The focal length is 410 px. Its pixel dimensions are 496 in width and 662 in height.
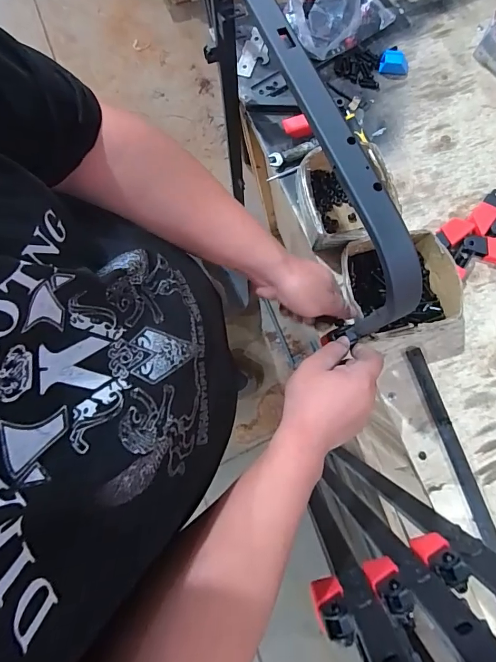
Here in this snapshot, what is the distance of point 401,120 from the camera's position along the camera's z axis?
0.654 meters

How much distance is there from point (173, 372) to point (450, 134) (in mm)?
652

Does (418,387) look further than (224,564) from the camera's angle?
Yes

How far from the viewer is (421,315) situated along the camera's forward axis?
0.601 m

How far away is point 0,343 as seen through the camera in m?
0.236

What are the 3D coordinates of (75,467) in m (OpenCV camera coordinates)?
(-0.093, 0.067, 0.263)

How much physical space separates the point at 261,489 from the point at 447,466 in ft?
1.105

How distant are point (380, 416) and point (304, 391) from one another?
47.3cm

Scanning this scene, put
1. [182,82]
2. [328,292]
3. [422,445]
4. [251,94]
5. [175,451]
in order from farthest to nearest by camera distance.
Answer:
[182,82] > [251,94] > [422,445] > [328,292] > [175,451]

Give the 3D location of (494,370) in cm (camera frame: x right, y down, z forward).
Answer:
(37.8, 4.9, 61.8)

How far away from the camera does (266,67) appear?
0.685m

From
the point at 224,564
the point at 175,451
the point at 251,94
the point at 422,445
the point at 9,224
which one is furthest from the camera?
the point at 251,94

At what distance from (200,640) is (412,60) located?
86.2 centimetres

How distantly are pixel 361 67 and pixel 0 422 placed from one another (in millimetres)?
765

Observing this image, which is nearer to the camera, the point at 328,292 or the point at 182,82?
the point at 328,292

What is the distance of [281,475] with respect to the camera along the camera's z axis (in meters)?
0.416

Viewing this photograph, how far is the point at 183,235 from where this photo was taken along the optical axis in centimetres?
40.8

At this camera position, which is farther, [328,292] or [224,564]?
[328,292]

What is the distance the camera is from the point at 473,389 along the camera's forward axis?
2.027 feet

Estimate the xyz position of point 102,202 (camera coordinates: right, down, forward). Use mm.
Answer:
(-134, -125, 373)

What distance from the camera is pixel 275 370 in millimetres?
1423

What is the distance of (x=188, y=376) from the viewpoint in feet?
1.126

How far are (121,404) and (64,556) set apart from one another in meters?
0.078
